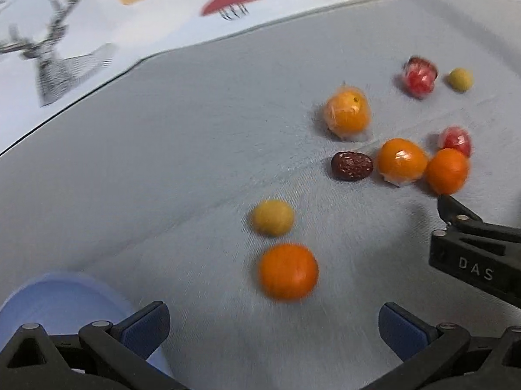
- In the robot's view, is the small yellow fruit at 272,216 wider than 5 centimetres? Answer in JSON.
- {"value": false}
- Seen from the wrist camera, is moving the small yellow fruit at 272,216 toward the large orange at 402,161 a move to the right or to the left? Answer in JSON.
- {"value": "right"}
